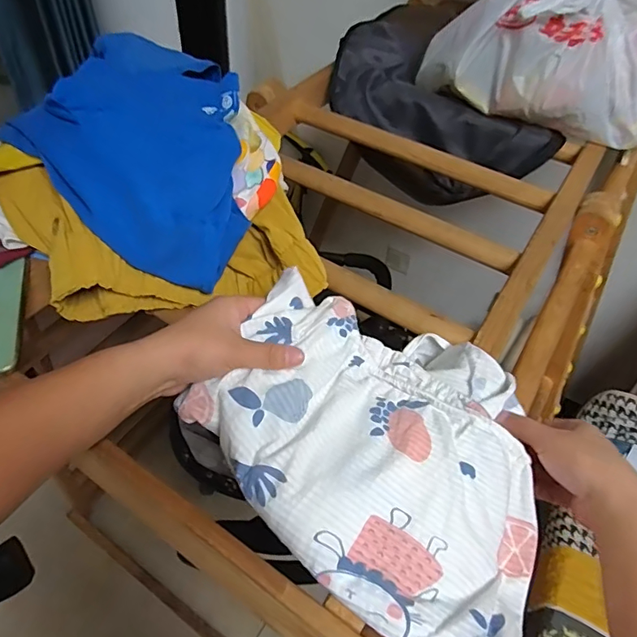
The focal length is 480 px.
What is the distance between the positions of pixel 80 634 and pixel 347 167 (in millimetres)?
1479

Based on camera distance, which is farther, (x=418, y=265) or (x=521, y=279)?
(x=418, y=265)

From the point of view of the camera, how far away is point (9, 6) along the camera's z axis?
1.00m

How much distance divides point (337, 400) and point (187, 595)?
117.0 centimetres

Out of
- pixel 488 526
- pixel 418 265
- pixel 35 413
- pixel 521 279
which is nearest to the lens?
pixel 35 413

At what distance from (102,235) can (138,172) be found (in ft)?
0.22

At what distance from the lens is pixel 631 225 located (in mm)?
1250

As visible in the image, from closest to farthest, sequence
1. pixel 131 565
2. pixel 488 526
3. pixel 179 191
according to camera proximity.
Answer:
1. pixel 488 526
2. pixel 179 191
3. pixel 131 565

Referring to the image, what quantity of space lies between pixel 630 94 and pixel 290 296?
0.60 m

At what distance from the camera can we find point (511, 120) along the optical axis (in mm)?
760

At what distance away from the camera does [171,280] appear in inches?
17.41

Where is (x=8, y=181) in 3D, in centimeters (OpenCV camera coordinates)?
(-31.5, -13.9, 46.9)

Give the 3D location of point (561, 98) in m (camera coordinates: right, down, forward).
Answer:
(0.327, -0.296, 0.690)

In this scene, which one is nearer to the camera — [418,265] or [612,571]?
[612,571]

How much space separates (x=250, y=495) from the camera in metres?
0.33

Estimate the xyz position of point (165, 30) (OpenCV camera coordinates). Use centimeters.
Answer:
(-33.1, -61.7, 103.4)

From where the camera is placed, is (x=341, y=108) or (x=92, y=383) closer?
(x=92, y=383)

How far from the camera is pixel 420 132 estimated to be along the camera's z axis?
806 millimetres

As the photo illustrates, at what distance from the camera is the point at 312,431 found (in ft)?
1.14

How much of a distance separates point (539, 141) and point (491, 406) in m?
0.51

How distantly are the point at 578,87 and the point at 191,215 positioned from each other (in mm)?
561

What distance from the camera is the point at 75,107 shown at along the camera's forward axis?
44.5cm

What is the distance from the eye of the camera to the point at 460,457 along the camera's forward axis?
364 mm
